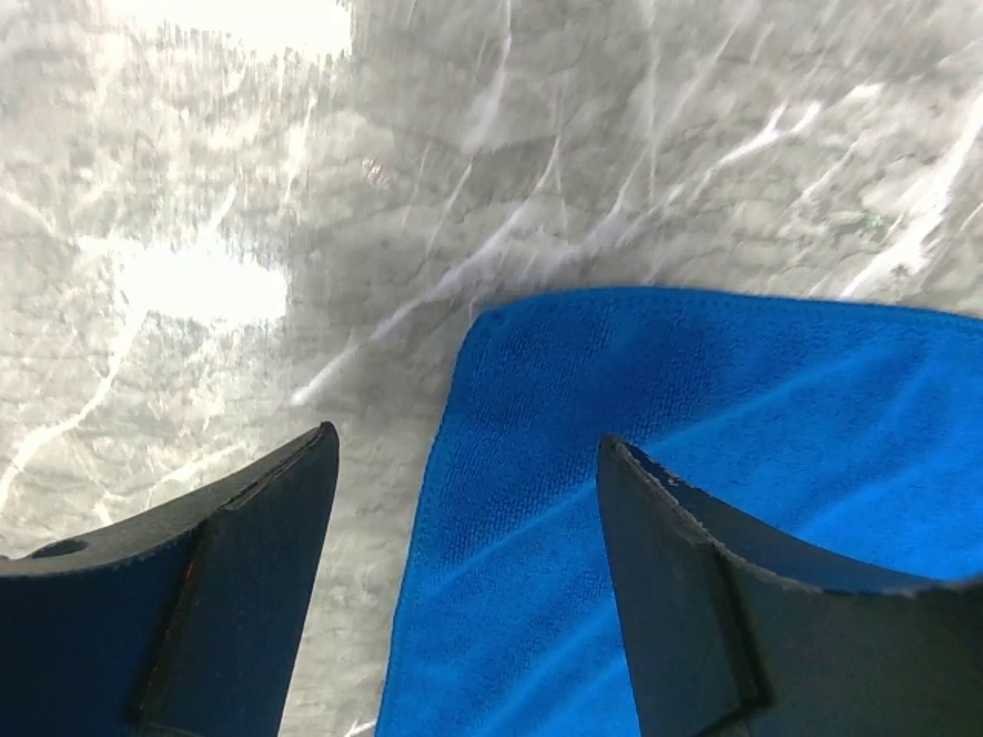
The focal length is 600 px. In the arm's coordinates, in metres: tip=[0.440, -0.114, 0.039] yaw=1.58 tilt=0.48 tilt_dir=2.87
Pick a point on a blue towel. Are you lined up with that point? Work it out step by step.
Blue towel: pixel (827, 418)
Spot straight below the gripper: (457, 399)
Error right in the picture ≈ 0.116 m
Error up in the picture ≈ -0.012 m
Picture right, in the arm's axes = (cos(yaw), sin(yaw)) = (cos(1.58), sin(1.58)) = (-0.009, 1.000)
Picture up, in the arm's axes = (-sin(yaw), cos(yaw)) = (-1.000, -0.009)
Move = error right × picture right + error up × picture up = 0.116 × (-0.009, 1.000) + (-0.012) × (-1.000, -0.009) = (0.011, 0.116) m
Target = tip + move = (0.440, -0.114) + (0.011, 0.116) = (0.451, 0.002) m
Distance to move = √(0.011² + 0.116²) = 0.117 m
Lined up (within 0.02 m)? 0.117 ≥ 0.02, so no
